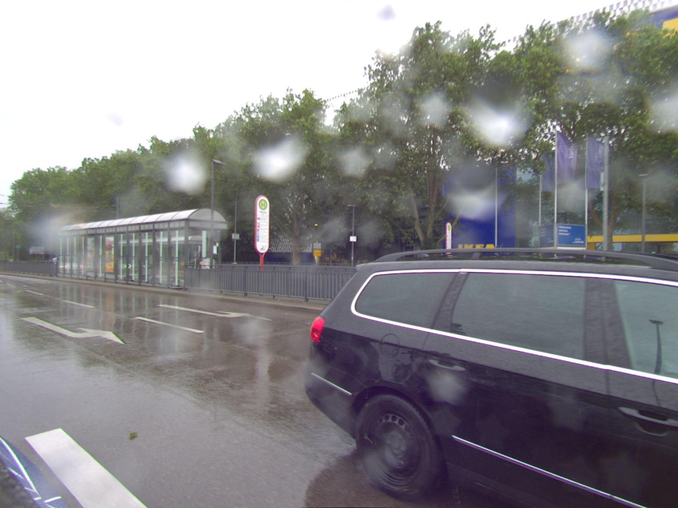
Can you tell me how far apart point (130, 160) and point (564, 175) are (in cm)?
5536

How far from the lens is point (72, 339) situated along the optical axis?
294 inches

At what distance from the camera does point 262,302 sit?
1193cm

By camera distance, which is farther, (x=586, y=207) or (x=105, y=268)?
(x=586, y=207)

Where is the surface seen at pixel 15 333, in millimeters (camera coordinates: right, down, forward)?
(-6080, 1455, 8164)

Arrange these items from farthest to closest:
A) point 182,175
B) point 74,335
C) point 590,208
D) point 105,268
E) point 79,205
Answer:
point 79,205, point 182,175, point 590,208, point 105,268, point 74,335

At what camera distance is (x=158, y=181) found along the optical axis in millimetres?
54116

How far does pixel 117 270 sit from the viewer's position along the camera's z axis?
2031cm

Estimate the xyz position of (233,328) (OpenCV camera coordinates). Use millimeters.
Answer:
(-3397, 2323, 13728)

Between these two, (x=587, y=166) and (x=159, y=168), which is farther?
(x=159, y=168)

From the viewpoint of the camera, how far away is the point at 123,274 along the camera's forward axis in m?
20.6

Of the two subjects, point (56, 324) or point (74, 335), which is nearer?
point (74, 335)

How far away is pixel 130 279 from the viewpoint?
69.1 ft

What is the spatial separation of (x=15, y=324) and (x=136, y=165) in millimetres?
55072

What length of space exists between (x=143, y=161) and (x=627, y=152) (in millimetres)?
59696

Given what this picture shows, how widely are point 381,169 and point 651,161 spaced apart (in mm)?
19148

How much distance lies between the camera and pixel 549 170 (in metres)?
32.6

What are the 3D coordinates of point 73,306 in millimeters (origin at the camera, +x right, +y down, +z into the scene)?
(-7538, 1453, 12270)

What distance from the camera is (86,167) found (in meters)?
63.5

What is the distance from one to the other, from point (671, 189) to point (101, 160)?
73.0 m

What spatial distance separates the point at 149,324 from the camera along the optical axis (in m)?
8.97

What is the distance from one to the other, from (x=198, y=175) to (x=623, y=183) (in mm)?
37835

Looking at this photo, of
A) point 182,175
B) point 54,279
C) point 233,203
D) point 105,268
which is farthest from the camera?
point 233,203
